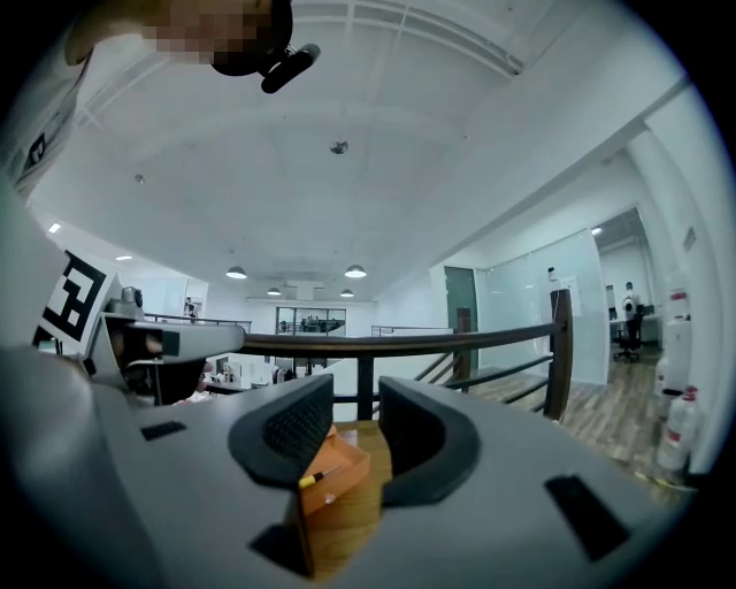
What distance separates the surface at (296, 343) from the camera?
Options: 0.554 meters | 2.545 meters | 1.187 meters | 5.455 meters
0.554 meters
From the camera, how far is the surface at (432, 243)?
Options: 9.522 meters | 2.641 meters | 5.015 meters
2.641 meters
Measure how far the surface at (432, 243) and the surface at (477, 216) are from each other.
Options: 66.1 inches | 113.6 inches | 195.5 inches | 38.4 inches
38.4 inches
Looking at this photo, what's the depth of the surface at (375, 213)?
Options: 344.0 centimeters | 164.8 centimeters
344.0 centimeters
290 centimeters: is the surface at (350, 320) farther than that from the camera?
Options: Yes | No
Yes
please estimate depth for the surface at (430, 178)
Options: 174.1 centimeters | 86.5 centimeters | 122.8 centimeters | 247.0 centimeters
247.0 centimeters
